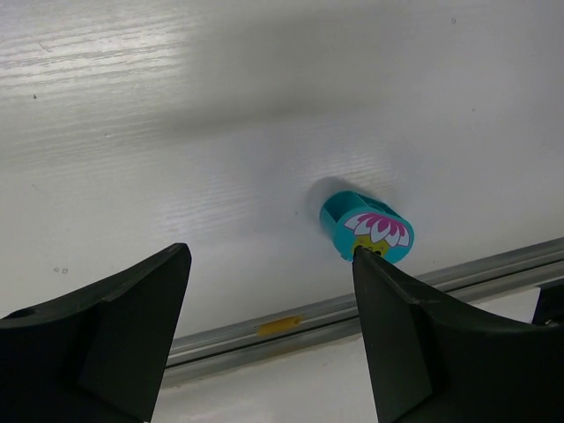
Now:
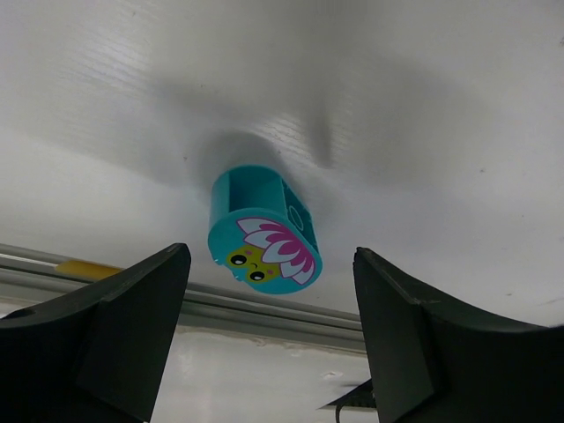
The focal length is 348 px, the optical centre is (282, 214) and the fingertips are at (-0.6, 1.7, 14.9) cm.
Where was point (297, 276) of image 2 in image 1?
[400, 241]
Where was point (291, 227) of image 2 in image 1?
[376, 211]
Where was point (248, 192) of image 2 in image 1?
[340, 208]
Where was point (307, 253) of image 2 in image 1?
[396, 222]
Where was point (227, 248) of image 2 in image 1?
[348, 245]
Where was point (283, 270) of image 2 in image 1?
[389, 242]
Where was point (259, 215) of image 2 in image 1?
[353, 214]
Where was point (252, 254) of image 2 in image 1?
[364, 241]
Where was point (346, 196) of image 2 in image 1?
[400, 178]
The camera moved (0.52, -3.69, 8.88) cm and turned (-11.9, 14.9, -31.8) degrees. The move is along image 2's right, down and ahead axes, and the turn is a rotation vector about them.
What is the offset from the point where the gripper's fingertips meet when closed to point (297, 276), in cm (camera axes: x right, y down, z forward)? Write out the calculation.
In image 1: (400, 241)
Lens distortion: small
Without the rotation = (400, 241) rotated by (11.9, -14.9, 31.8) degrees = (298, 203)
Shift in y = 203 - 276 = -73 px
Pixels from centre = 203 - 214 = -11 px
Depth = (focal length * move down - pixels from centre * move ahead) / shift = (348 * (-3.69) - (-11) * 8.88) / (-73) = (-1284.12 - (-97.68)) / (-73) = -1186.44 / (-73) = 16.3 cm
Right of the camera = (x - centre x) * depth / focal length = (297 - 282) * 16.3 / 348 = 0.7 cm
Down from the camera = (y - centre y) * depth / focal length = (276 - 214) * 16.3 / 348 = 2.9 cm
Offset = (right, down, depth) - fingertips = (0.7, 2.9, 16.3) - (-0.6, 1.7, 14.9) = (1.3, 1.2, 1.4) cm
Would closing now pinch that exact spot? maybe
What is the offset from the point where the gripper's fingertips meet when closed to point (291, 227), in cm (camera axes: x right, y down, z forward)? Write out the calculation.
In image 1: (376, 211)
Lens distortion: small
Without the rotation = (376, 211) rotated by (11.9, -14.9, 31.8) degrees = (295, 167)
Shift in y = 167 - 227 = -60 px
Pixels from centre = 167 - 214 = -47 px
Depth = (focal length * move down - pixels from centre * move ahead) / shift = (348 * (-3.69) - (-47) * 8.88) / (-60) = (-1284.12 - (-417.36)) / (-60) = -866.76 / (-60) = 14.4 cm
Right of the camera = (x - centre x) * depth / focal length = (291 - 282) * 14.4 / 348 = 0.4 cm
Down from the camera = (y - centre y) * depth / focal length = (227 - 214) * 14.4 / 348 = 0.5 cm
Offset = (right, down, depth) - fingertips = (0.4, 0.5, 14.4) - (-0.6, 1.7, 14.9) = (1.0, -1.2, -0.5) cm
Would closing now pinch that exact spot? maybe
